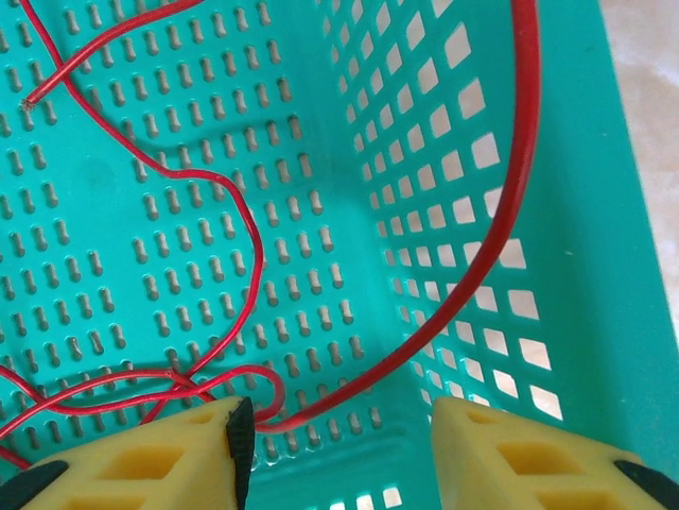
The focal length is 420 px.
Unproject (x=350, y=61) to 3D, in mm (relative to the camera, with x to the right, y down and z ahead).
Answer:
(4, -64, 135)

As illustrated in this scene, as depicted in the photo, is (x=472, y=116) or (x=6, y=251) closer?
(x=472, y=116)

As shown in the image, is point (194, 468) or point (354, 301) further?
point (354, 301)

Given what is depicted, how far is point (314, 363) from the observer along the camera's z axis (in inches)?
6.68

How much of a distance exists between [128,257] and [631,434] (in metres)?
0.17

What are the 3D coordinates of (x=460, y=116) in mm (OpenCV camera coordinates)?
(25, -30, 87)

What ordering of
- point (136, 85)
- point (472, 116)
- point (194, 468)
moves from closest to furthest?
point (194, 468) → point (472, 116) → point (136, 85)

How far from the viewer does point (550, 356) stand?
0.265 ft

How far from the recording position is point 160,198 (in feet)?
0.53

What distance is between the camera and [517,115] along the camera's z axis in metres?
0.07

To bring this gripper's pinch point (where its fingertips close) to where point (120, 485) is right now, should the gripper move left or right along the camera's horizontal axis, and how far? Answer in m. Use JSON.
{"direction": "left", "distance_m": 0.032}

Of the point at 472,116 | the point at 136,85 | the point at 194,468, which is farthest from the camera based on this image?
the point at 136,85

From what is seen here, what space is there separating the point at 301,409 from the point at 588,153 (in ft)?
0.46

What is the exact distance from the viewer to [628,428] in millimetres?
68

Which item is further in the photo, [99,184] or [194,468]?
[99,184]

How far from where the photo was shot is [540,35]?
6.4 centimetres

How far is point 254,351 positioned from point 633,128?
0.18 meters

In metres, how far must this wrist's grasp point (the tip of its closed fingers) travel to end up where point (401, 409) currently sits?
0.08

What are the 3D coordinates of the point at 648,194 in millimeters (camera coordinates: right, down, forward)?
(130, -27, 173)

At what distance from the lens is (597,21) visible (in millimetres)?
64

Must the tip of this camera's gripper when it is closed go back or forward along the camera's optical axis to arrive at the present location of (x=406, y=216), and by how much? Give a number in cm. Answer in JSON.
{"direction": "forward", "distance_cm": 3.4}

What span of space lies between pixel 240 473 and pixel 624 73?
202mm

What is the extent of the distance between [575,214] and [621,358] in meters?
0.03

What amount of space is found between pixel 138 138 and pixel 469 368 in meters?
0.14

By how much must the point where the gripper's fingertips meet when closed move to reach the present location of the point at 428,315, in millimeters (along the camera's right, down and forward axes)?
(27, -18, 38)

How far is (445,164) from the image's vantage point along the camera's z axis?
0.335 feet

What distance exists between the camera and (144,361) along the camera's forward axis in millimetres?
166
